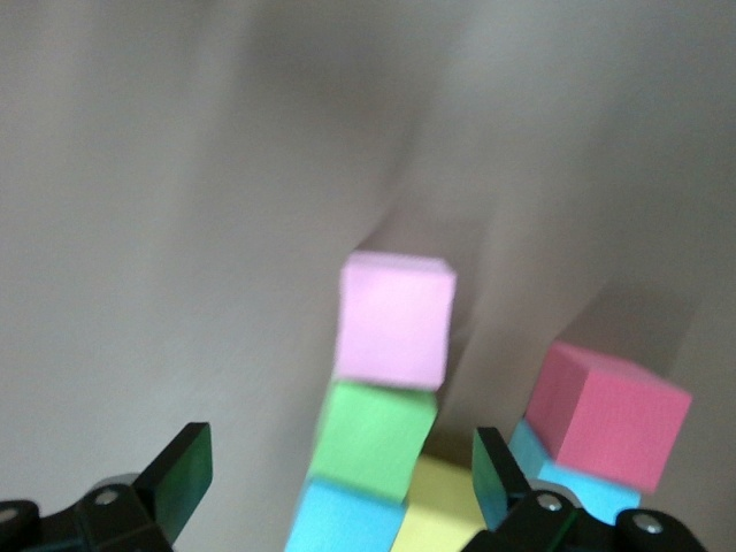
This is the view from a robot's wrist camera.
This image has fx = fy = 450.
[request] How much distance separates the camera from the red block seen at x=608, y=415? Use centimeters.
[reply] Somewhere near 24.2cm.
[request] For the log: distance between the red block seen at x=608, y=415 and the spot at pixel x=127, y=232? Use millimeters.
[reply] About 314mm, straight-line.
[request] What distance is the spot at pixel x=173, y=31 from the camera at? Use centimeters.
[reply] About 26.9cm.
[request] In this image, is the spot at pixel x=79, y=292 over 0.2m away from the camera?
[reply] Yes.
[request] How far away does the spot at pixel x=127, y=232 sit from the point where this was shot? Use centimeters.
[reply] It's 29.2cm away.
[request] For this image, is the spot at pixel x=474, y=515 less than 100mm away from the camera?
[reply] No.
